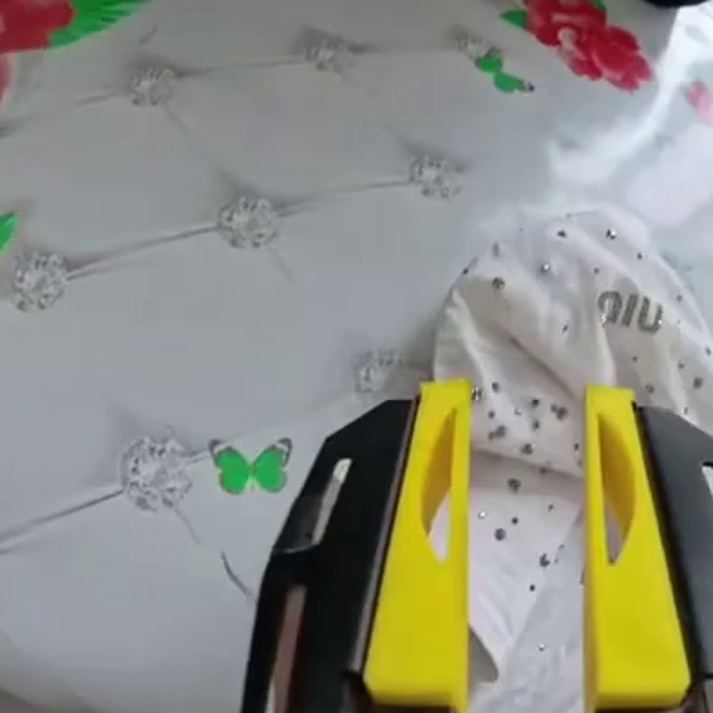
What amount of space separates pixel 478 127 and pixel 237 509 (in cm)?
30.2

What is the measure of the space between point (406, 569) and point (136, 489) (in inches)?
8.21

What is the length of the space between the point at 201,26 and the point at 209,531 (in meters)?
0.344

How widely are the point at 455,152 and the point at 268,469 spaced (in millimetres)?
241

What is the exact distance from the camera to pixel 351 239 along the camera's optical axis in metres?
0.309

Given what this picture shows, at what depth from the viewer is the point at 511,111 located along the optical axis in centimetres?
36.9

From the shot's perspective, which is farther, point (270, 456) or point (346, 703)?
point (270, 456)

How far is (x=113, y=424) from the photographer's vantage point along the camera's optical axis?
256mm

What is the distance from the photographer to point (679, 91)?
1.433 ft

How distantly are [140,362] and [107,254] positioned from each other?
0.069 meters

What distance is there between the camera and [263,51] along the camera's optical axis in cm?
34.8

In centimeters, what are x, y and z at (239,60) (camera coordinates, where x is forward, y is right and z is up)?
(34.2, -9.7, 20.6)

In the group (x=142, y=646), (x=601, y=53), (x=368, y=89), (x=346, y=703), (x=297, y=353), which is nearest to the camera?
(x=346, y=703)

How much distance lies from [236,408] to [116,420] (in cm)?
6.3

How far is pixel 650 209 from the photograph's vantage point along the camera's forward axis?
1.172ft

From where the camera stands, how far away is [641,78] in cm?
42.7

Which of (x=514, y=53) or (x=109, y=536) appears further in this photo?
(x=514, y=53)

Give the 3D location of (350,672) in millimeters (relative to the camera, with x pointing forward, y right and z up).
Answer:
(64, -4, -43)

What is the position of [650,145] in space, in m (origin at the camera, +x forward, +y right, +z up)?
(0.392, 0.254, 0.202)

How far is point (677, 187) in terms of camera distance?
0.377 meters

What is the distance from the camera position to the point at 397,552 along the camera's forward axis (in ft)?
0.260

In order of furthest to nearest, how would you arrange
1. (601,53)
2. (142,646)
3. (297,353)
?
(601,53) > (297,353) > (142,646)

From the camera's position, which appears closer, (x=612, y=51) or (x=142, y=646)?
(x=142, y=646)
